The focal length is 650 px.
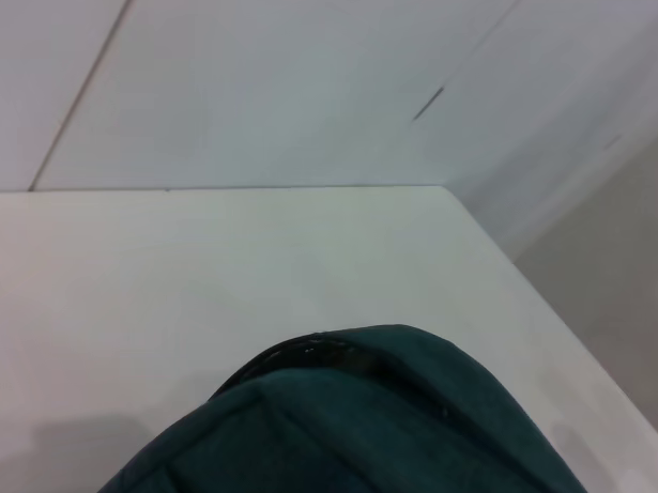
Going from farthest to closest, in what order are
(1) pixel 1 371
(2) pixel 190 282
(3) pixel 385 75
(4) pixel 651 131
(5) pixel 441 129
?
(4) pixel 651 131, (5) pixel 441 129, (3) pixel 385 75, (2) pixel 190 282, (1) pixel 1 371

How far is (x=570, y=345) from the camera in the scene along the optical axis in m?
0.829

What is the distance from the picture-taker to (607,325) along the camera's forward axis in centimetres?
177.3

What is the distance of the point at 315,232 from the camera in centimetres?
63.2

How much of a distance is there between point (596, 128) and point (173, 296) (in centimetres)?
96.0

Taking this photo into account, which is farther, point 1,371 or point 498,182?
point 498,182

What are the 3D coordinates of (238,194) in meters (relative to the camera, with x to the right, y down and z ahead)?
(-0.082, -0.048, 0.589)

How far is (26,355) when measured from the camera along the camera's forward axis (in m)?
0.353

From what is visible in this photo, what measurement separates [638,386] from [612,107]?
0.946 metres

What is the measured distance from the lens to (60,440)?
1.095 feet

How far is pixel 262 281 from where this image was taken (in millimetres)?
529

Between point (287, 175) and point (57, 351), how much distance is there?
1.026 ft

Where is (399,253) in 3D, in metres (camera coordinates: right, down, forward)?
(0.077, 0.008, 0.713)

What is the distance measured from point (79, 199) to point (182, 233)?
8.0cm

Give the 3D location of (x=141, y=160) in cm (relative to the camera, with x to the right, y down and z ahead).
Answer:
(-13.7, -6.3, 47.6)

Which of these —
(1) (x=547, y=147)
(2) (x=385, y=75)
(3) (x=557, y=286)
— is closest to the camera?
(2) (x=385, y=75)

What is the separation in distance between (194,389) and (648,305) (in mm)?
1583

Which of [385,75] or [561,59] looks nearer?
[385,75]

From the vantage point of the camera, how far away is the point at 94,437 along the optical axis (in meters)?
0.347

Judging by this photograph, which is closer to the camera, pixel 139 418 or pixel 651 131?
pixel 139 418

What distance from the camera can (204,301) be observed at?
470 millimetres

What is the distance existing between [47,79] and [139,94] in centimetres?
6.4

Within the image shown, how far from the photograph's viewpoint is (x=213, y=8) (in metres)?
0.395
